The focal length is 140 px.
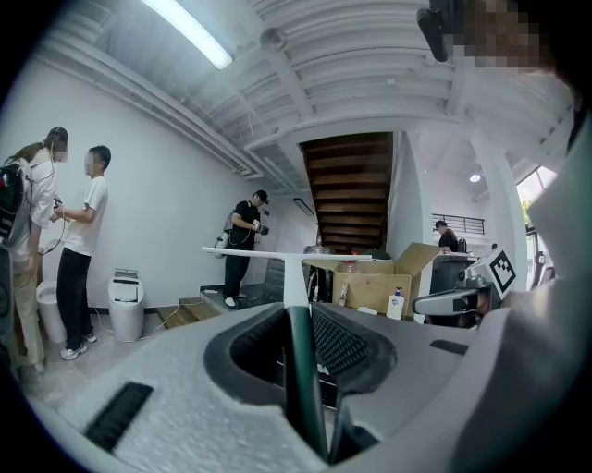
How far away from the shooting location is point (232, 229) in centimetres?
188.0

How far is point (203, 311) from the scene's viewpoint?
5.024 ft

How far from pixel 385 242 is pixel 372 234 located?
1.434 feet

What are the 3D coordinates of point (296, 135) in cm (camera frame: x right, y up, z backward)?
(0.6, 131.4, -158.9)

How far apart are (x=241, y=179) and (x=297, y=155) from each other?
128.4 centimetres

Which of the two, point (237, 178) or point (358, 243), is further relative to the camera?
point (358, 243)

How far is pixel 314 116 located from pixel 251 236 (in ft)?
5.996

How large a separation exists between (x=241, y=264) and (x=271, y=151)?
1.993m

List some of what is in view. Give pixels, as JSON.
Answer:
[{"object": "white blade", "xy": [287, 258]}, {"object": "handle", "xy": [299, 370]}]

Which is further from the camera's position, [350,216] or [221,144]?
[350,216]

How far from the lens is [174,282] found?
1578 millimetres

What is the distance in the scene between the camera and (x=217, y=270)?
7.502 ft

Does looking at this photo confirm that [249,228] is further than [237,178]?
No

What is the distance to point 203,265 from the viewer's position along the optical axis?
2.021 metres

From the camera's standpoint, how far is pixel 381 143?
1.458m

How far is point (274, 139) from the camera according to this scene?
5.605 ft

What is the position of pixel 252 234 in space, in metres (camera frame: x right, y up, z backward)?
(-0.642, 0.021, -1.982)

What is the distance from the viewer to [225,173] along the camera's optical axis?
223.9cm
